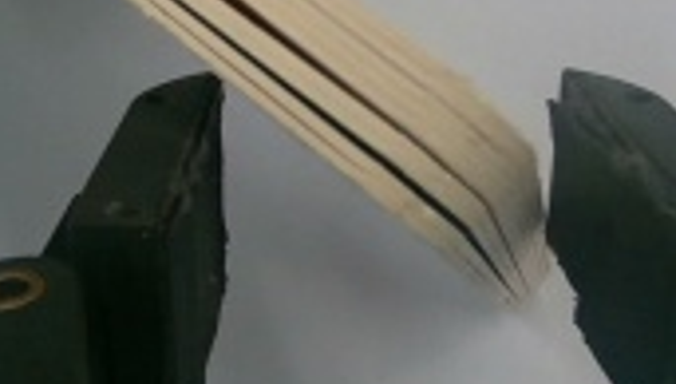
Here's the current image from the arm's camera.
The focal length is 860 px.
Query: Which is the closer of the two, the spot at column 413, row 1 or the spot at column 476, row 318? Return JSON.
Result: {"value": "spot at column 476, row 318"}
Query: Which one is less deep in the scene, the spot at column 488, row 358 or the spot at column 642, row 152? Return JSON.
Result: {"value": "spot at column 642, row 152"}
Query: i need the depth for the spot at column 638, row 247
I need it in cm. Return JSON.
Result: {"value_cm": 8.3}
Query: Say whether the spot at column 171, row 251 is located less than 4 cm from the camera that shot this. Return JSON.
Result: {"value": false}
